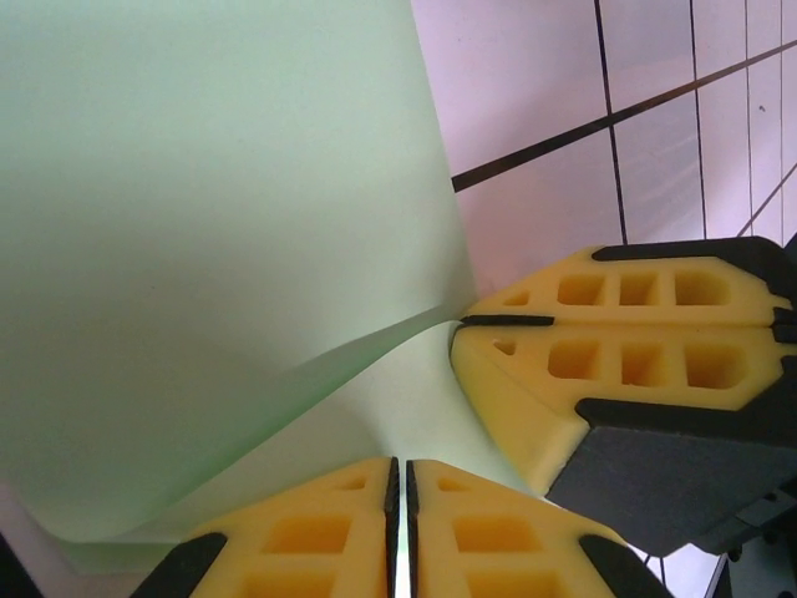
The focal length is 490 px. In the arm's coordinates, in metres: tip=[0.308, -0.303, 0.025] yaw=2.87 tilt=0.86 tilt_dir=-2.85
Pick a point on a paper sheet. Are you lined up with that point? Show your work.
Paper sheet: pixel (231, 208)
Spot straight below the gripper: (356, 462)
Offset right in the image: about -0.027 m
Offset up in the image: about 0.051 m
Image right, in the arm's axes = (cos(yaw), sin(yaw)) = (cos(2.87), sin(2.87)) = (-0.963, 0.268)
Image up, in the arm's axes = (-sin(yaw), cos(yaw)) = (-0.268, -0.963)
Move = offset right * image right + offset up * image up = -0.027 * (-0.963, 0.268) + 0.051 * (-0.268, -0.963) = (0.012, -0.056) m
New position = tip + move = (0.308, -0.303) + (0.012, -0.056) = (0.320, -0.359) m
Distance to move = sqrt(0.012^2 + (-0.056)^2) = 0.057 m
Lined up (within 0.02 m)? 0.057 >= 0.02, so no
